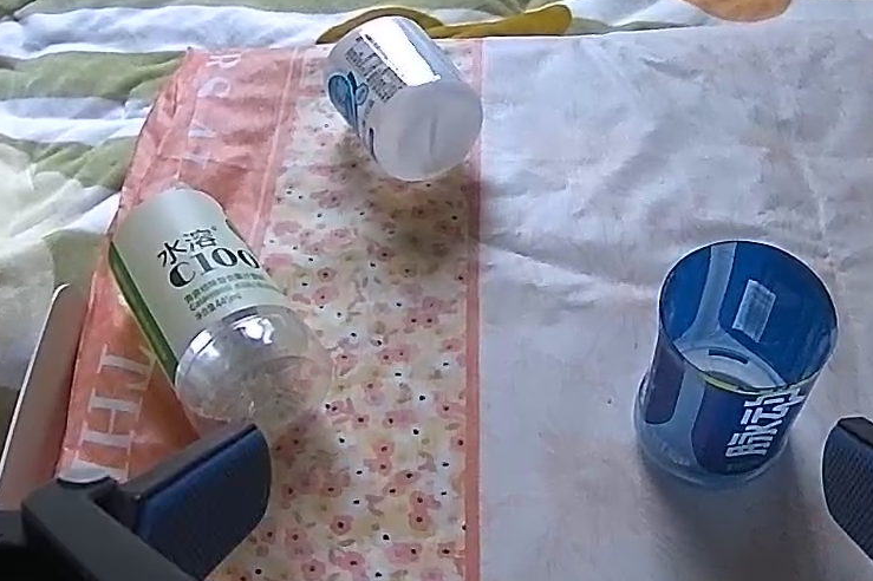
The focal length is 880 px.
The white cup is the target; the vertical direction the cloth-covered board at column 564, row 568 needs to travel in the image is up.
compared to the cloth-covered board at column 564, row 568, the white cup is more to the left in this shot.
